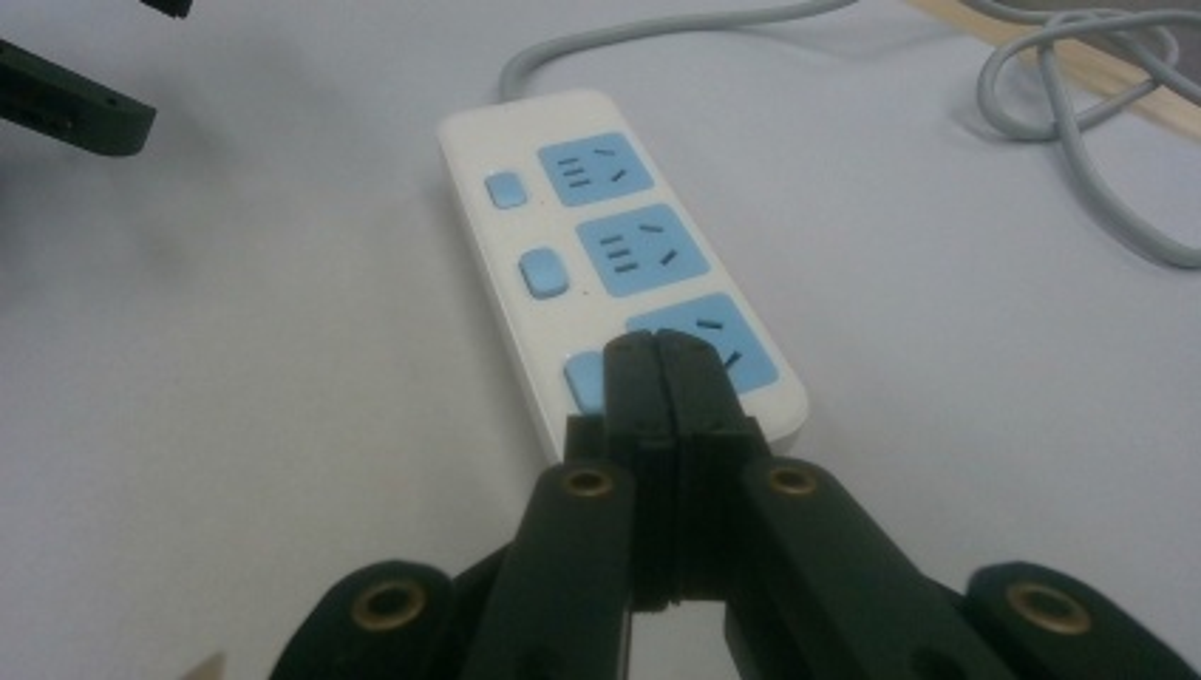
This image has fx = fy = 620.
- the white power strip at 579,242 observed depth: 200 mm
